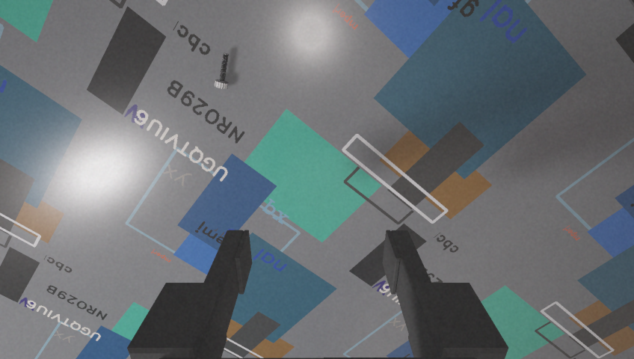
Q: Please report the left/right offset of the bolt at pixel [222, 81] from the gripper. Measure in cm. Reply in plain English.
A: The horizontal offset in the image from the tool tip to the bolt at pixel [222, 81] is 5.1 centimeters to the left.
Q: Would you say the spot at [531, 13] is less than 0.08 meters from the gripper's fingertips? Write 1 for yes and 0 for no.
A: 0
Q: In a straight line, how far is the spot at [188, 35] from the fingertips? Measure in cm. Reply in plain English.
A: The distance separating the spot at [188, 35] from the fingertips is 12.8 centimeters.
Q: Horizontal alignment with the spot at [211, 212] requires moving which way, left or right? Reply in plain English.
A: The spot at [211, 212] lies to the gripper's left.
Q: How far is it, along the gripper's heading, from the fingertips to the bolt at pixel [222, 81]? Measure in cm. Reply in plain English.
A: To be level with the bolt at pixel [222, 81], the gripper must still advance 4.9 centimeters.
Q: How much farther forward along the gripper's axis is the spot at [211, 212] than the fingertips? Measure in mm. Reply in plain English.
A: The axial distance from the jaws to the spot at [211, 212] is 55 millimeters.
